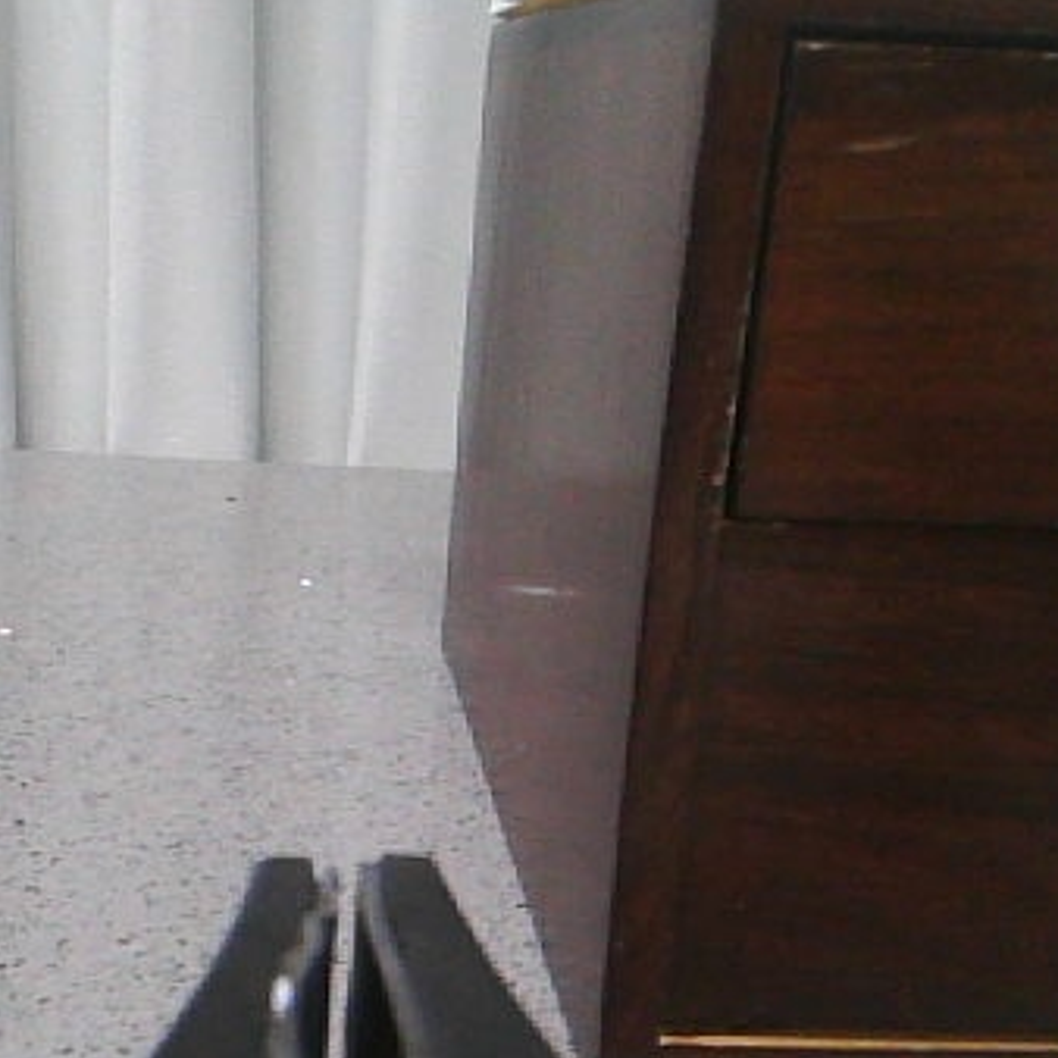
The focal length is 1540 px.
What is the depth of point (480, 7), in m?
0.693
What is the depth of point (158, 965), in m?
0.333
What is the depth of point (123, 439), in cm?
75.8
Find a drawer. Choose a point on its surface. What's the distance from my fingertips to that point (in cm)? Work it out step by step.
Where the fingertips would meet: at (343, 967), depth ≈ 11.6 cm
Drawer: at (934, 380), depth ≈ 26.1 cm
Ahead = object depth - fingertip depth = 26.1 - 11.6 = 14.5 cm
Right of the fingertips ≈ 9.9 cm
Down from the fingertips ≈ -5.8 cm
Total distance = sqrt(ahead^2 + right^2 + down^2) = sqrt(14.5^2 + 9.9^2 + (-5.8)^2) = 18.5 cm
